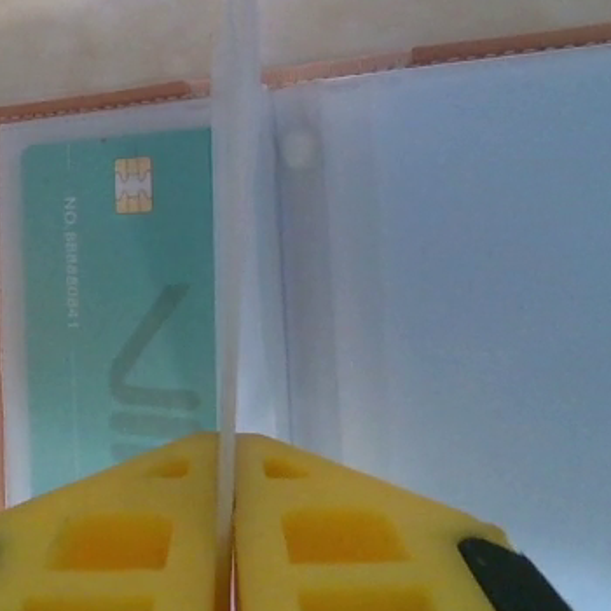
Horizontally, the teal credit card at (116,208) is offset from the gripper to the left.
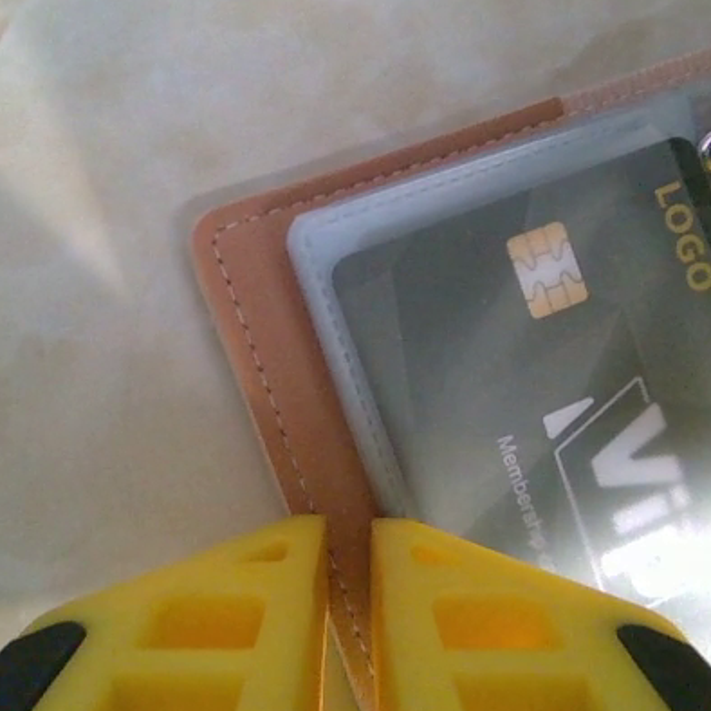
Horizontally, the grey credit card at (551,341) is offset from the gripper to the right.
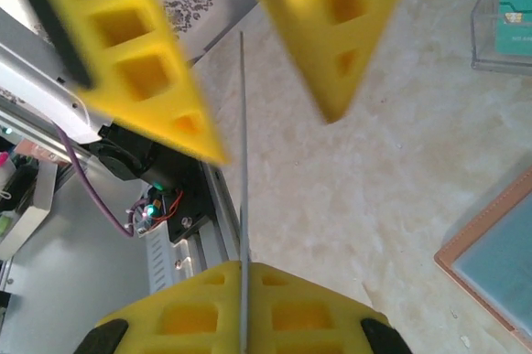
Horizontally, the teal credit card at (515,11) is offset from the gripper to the right.
